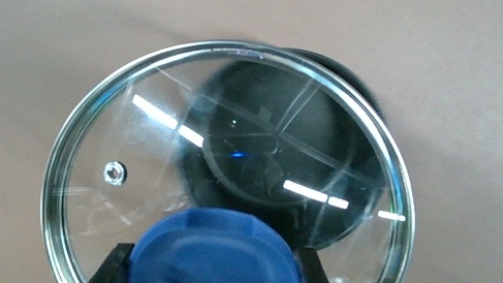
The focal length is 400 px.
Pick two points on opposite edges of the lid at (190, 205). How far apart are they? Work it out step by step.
Actual span ≈ 17.3 cm
Edge pixels: (42, 207), (411, 203)
Apparent span = √((411 - 42)² + (207 - 203)²) = 369 px
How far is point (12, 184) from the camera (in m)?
0.426
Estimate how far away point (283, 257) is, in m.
0.136
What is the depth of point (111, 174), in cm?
20.6
